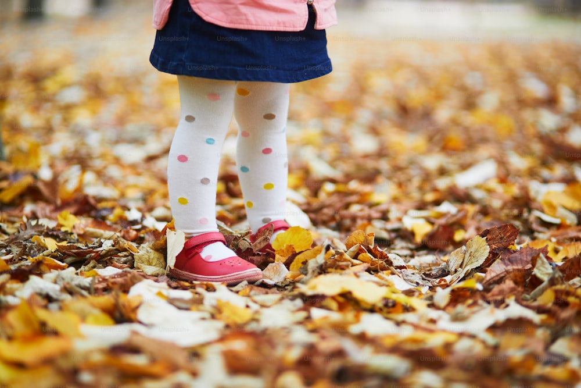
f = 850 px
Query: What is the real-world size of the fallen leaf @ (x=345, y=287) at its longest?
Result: 0.12 m
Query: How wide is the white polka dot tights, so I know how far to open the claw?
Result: 0.17 m
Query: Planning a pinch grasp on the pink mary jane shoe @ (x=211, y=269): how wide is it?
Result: 0.07 m
